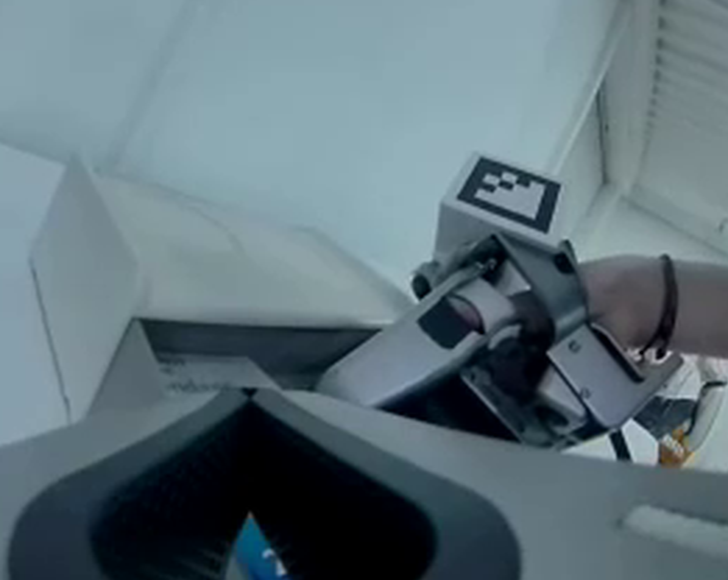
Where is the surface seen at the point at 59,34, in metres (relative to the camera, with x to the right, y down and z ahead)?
(-0.332, -0.277, 0.327)

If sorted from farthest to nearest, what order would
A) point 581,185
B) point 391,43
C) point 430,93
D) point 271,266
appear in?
1. point 581,185
2. point 430,93
3. point 391,43
4. point 271,266

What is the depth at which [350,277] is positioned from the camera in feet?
1.15

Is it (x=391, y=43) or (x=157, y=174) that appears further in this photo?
(x=391, y=43)

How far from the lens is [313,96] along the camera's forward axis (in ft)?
2.22

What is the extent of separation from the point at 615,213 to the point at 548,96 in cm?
448.6

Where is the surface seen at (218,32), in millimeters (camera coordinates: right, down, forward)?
(-187, -350, 475)

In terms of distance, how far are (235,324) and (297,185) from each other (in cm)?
60.7

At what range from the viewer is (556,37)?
4.561 feet

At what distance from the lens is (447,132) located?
3.652 feet

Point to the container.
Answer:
[112, 266]

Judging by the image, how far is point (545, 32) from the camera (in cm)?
128.3

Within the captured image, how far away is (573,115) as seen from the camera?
2061mm

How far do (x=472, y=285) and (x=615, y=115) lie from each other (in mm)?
4257

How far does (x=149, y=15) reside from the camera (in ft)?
1.28

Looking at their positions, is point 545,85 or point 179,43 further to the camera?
point 545,85

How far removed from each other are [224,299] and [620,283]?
226 mm

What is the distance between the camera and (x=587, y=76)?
1968 mm
